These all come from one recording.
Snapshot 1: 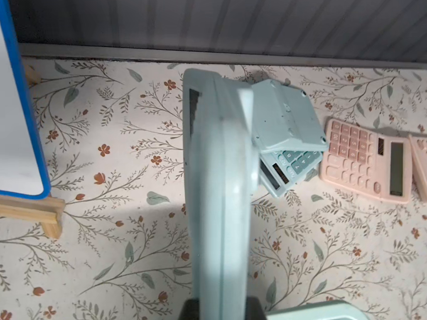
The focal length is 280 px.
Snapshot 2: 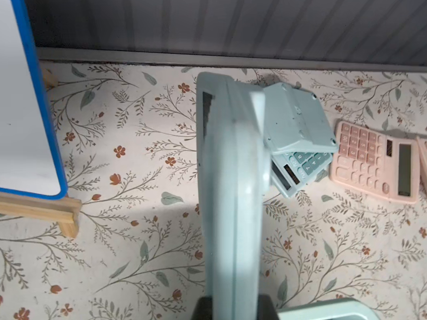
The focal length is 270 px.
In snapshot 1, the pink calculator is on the right.
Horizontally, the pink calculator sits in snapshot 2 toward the right.
